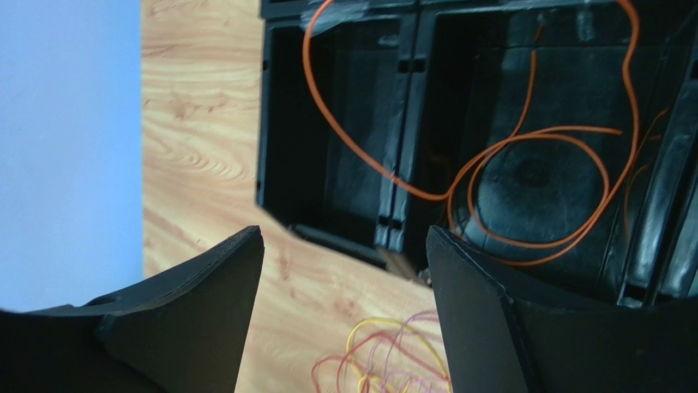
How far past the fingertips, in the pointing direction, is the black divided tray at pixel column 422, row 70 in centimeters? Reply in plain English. That'd be 8.8 centimetres.
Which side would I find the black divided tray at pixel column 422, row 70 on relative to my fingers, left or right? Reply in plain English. Easy: right.
